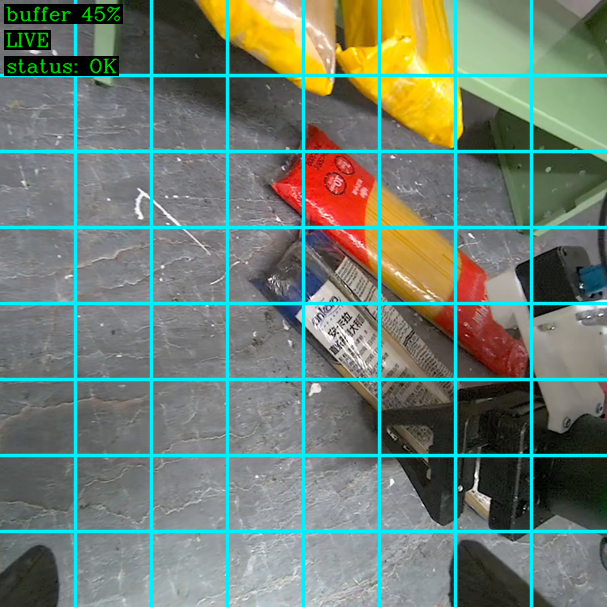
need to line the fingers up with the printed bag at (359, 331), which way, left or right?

right

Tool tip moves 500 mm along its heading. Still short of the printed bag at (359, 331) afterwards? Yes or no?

no

